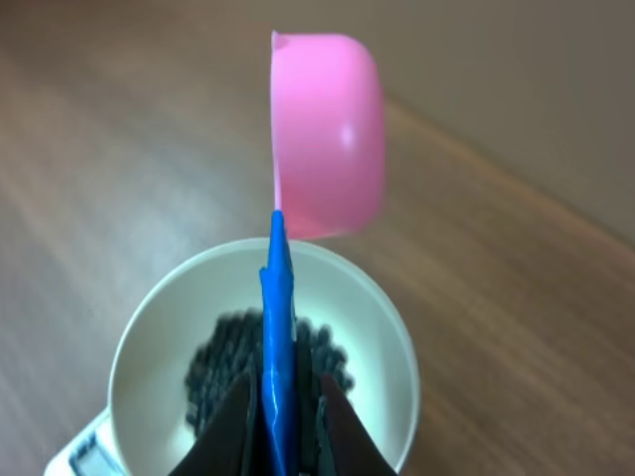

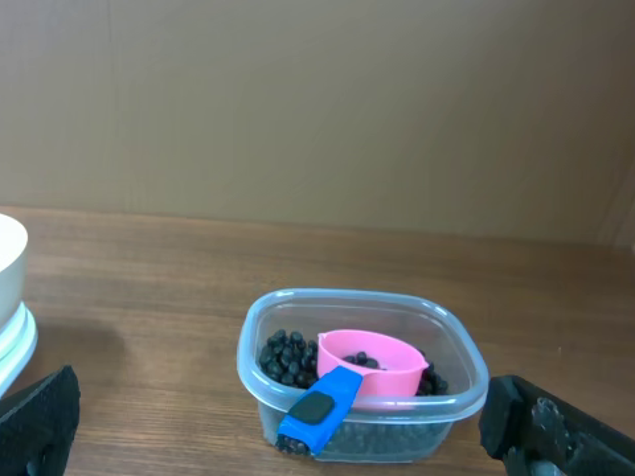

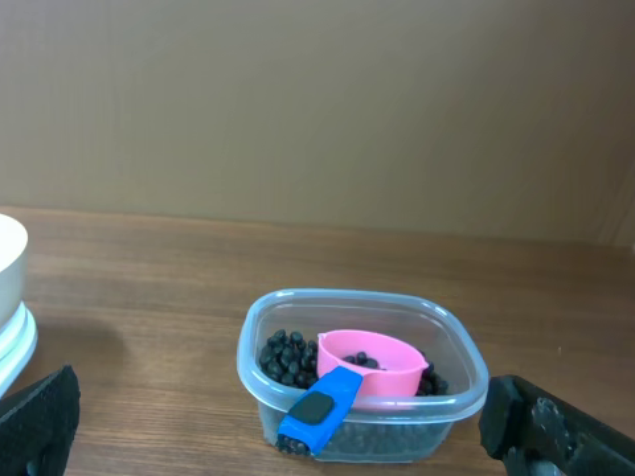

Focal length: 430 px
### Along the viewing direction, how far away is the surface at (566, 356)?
~0.425 m

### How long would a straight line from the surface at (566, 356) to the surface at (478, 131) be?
~0.310 m

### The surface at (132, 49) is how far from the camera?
~0.522 m

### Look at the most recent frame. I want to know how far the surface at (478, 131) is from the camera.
~0.596 m

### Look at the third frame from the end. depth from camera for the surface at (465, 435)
~0.317 m

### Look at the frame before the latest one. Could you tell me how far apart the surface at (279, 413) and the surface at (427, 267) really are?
~0.352 m

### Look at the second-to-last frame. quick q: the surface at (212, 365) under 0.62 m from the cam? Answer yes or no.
yes

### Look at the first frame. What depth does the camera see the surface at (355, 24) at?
~0.476 m

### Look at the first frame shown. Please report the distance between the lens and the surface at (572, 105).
~0.373 m

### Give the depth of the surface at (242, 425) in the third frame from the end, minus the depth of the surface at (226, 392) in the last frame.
-0.265 m

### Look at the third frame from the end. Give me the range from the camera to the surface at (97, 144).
~0.450 m

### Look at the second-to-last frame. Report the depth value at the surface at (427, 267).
~0.560 m

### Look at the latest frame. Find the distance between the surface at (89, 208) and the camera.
~0.611 m

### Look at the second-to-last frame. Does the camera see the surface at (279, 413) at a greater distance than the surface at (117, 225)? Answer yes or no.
no

